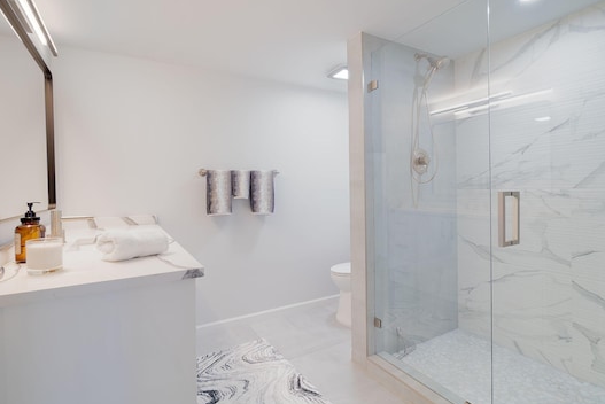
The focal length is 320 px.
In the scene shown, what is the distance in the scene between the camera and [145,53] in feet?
7.62

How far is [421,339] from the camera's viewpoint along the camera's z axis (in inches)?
86.7

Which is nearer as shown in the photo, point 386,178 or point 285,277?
point 386,178

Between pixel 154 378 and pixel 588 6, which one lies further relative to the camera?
pixel 588 6

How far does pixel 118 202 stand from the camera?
2400 mm

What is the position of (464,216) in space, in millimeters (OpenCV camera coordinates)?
(1093, 94, 2108)

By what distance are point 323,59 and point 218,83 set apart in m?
0.89

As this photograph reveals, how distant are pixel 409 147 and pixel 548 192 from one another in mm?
877

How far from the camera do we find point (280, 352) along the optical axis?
7.59ft

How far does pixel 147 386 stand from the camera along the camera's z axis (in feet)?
3.82

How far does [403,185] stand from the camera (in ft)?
7.03

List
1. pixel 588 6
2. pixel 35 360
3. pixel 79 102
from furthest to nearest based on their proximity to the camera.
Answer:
pixel 79 102, pixel 588 6, pixel 35 360

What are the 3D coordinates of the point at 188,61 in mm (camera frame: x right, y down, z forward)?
(-859, -1075, 2456)

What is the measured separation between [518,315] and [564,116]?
4.13 ft

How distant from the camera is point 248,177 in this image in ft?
8.89

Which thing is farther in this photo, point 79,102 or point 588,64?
point 79,102

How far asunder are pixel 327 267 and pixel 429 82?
6.43 ft

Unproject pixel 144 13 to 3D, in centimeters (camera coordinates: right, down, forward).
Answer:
(-88, -105, 180)

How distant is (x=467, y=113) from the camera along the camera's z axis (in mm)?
2039

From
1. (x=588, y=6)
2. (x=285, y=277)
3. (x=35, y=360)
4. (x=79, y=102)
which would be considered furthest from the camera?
(x=285, y=277)

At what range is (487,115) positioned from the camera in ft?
6.47

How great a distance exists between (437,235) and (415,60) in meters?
1.21

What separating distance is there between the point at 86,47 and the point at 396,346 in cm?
290
